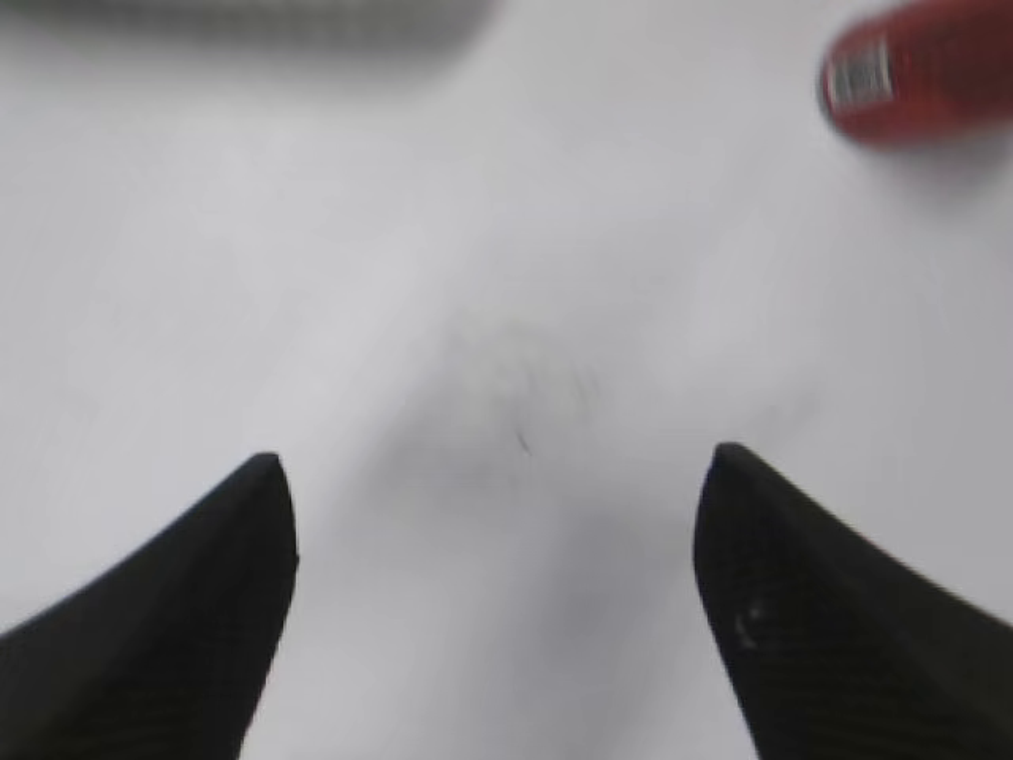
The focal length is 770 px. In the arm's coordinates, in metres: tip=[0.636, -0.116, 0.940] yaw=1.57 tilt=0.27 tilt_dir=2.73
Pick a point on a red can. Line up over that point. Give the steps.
Red can: pixel (923, 72)
Spot straight below the gripper: (445, 344)
Offset right in the image: about 0.135 m
Offset up in the image: about 0.085 m
Image right, in the arm's axes = (cos(yaw), sin(yaw)) = (cos(1.57), sin(1.57)) = (0.001, 1.000)
Image up, in the arm's axes = (-sin(yaw), cos(yaw)) = (-1.000, 0.001)
Move = offset right * image right + offset up * image up = 0.135 * (0.001, 1.000) + 0.085 * (-1.000, 0.001) = (-0.085, 0.135) m
Target = tip + move = (0.636, -0.116) + (-0.085, 0.135) = (0.551, 0.019) m
Distance to move = sqrt((-0.085)^2 + 0.135^2) = 0.160 m
Already lined up (within 0.02 m)? 0.160 >= 0.02, so no
